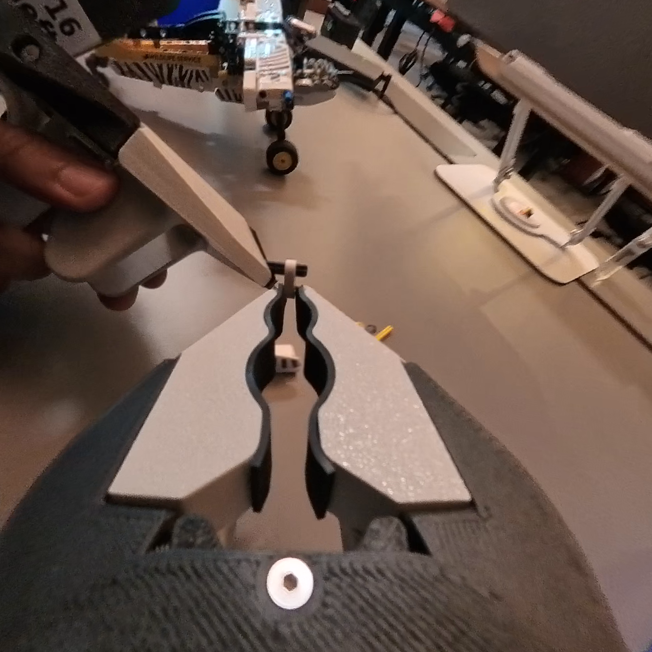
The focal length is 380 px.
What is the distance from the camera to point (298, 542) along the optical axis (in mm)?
174

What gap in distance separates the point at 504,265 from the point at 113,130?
0.42 metres

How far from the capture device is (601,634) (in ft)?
0.17

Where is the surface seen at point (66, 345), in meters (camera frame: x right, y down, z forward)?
(-0.131, 0.009, 0.179)

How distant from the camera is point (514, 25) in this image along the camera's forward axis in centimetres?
43.6

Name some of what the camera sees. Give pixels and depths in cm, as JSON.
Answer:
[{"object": "small white block", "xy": [286, 356], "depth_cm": 21.4}, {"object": "small white connector", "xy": [290, 278], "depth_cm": 13.9}, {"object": "striped toy aircraft model", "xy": [231, 70], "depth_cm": 30.6}]

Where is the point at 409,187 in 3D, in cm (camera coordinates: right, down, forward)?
(9.9, -17.0, 46.8)

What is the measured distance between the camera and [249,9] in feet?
1.10

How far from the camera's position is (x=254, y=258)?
13.3 cm

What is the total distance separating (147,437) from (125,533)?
0.02 m

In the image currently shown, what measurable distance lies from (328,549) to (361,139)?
0.48 meters

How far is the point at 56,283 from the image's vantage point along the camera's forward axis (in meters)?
0.20

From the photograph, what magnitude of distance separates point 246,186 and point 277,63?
9.8 centimetres

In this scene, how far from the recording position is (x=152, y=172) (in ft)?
0.39

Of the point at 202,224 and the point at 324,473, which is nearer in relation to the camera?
the point at 324,473

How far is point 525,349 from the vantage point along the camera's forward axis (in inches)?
13.94

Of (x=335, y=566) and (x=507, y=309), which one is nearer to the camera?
(x=335, y=566)
